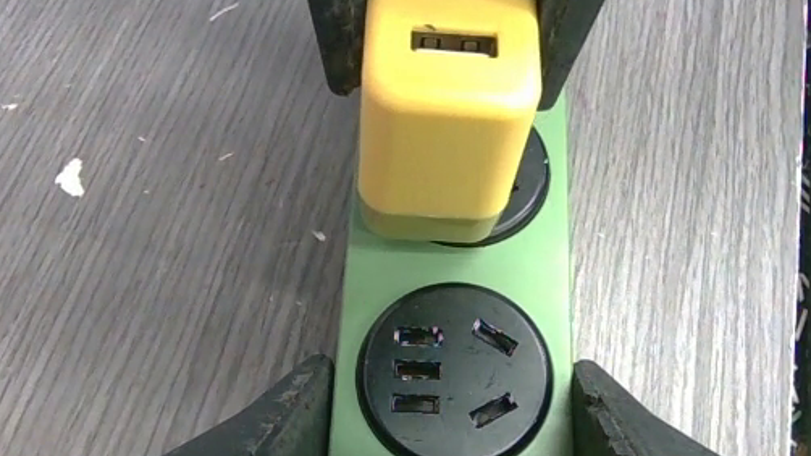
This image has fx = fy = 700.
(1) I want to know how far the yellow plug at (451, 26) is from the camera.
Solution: 3.9 inches.
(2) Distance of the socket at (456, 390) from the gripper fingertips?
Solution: 0.9 inches.
